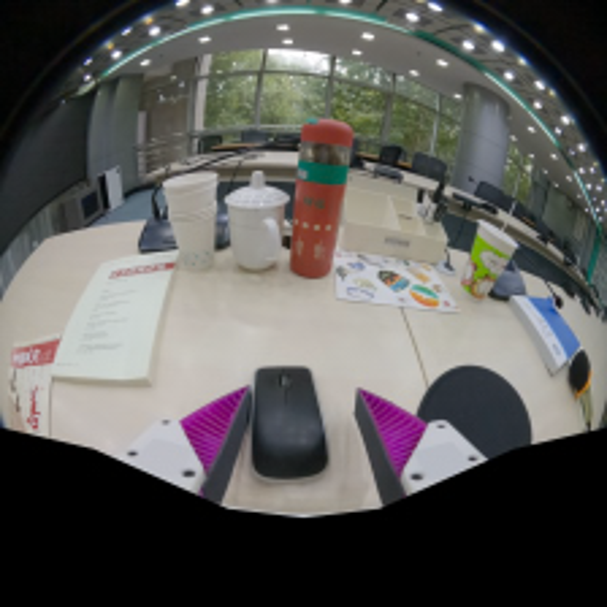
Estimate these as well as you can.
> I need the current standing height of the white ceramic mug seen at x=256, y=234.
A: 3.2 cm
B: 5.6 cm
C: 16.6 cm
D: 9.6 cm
D
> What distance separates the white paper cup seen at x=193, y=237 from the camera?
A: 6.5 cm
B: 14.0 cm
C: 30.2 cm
C
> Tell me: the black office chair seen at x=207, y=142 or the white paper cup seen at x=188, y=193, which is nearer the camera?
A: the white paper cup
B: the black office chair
A
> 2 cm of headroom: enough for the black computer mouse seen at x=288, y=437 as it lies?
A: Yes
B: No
B
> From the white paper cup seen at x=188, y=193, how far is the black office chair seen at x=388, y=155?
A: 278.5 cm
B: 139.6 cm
A
